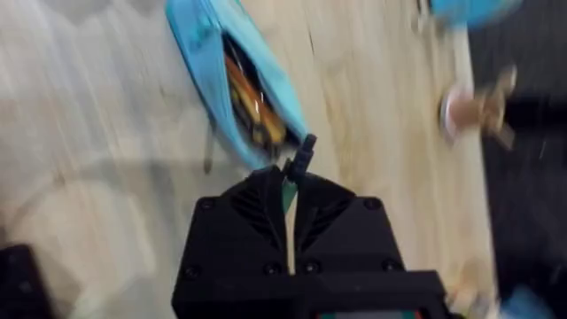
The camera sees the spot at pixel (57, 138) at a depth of 13.4 inches.
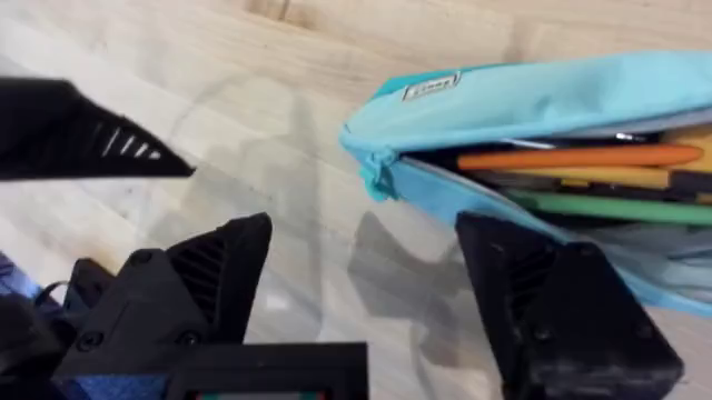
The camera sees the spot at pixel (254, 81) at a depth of 13.8 inches.
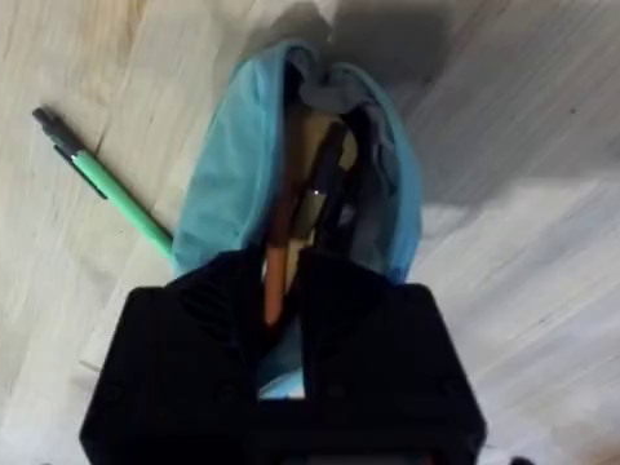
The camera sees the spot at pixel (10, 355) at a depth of 16.5 inches.
